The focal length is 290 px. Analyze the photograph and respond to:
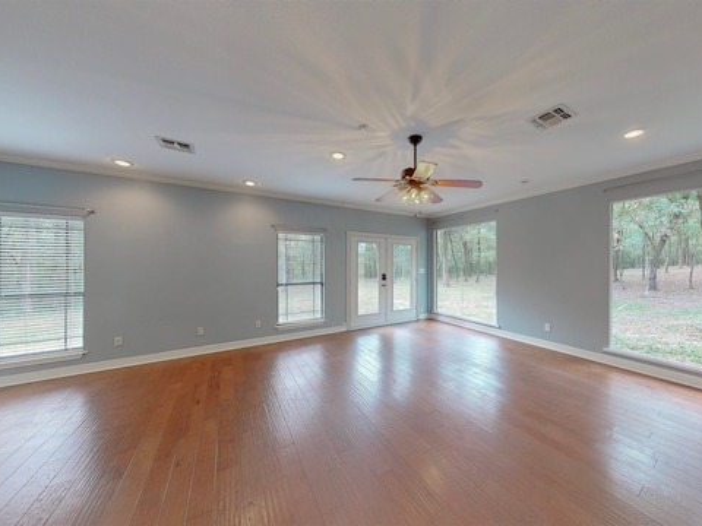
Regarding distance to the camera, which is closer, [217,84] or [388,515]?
[388,515]

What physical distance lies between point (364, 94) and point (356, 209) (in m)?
3.88

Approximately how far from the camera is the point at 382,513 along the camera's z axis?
5.31 ft

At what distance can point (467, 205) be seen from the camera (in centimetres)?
560

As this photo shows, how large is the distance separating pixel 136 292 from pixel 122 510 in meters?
3.23

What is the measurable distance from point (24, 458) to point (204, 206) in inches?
130

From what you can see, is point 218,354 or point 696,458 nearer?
point 696,458

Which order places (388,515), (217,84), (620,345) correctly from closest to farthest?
(388,515), (217,84), (620,345)

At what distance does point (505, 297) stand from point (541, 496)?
152 inches

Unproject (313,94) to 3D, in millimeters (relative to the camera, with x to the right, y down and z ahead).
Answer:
(-227, -1204, 2160)

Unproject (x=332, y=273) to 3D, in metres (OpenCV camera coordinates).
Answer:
(-0.25, 0.21, 5.77)

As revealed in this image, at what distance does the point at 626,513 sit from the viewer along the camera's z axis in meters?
1.40

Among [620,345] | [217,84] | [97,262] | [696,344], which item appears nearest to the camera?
[217,84]

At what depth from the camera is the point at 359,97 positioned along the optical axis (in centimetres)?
214

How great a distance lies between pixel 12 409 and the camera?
330 cm

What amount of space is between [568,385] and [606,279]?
163cm

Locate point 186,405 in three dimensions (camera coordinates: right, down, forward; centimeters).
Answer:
(-152, 138, 312)

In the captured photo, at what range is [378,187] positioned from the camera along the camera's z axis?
15.1ft

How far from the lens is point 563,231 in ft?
13.2

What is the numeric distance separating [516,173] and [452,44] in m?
2.67

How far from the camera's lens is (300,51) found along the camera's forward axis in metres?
1.75

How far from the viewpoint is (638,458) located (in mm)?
1769

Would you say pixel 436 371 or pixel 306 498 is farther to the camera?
pixel 436 371
